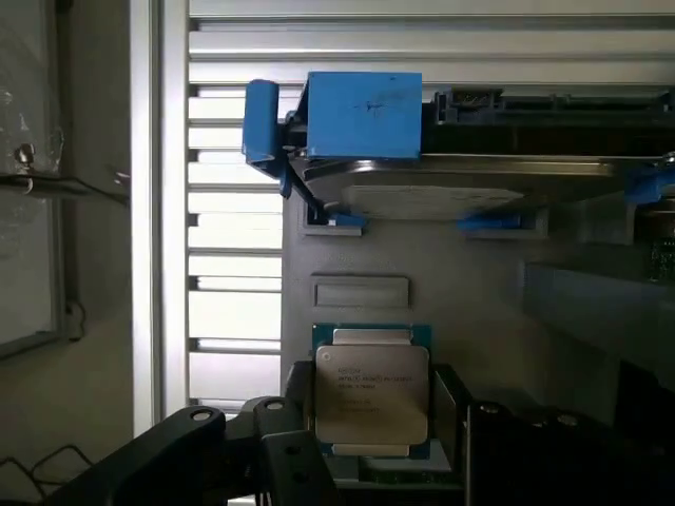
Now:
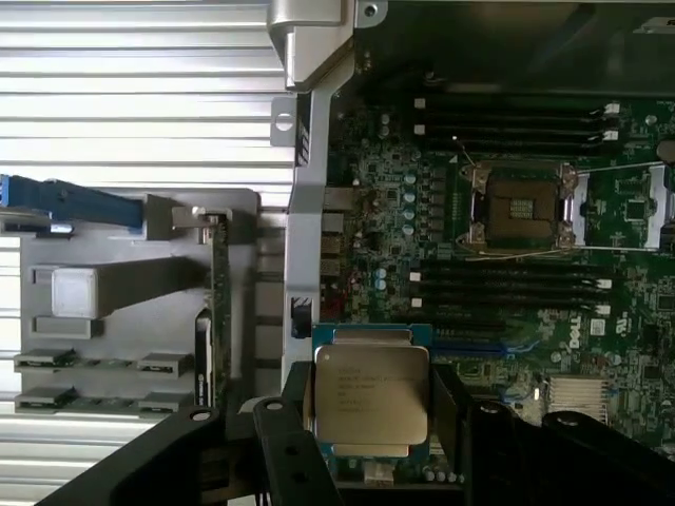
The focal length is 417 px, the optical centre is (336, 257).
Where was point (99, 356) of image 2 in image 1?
hidden
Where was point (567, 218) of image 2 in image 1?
out of view
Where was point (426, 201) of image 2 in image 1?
out of view
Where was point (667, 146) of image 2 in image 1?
out of view
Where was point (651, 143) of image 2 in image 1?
out of view
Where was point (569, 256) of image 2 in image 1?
out of view
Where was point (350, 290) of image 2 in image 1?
out of view
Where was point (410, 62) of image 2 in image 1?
out of view
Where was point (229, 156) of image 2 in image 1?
hidden
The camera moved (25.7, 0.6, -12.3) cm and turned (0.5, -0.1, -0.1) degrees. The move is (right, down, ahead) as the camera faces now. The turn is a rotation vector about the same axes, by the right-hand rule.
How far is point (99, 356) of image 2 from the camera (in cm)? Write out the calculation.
In image 1: hidden, so can't triangulate
Depth ≈ 37.5 cm
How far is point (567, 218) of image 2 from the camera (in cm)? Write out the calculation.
In image 1: out of view, so can't triangulate
Depth ≈ 33.3 cm
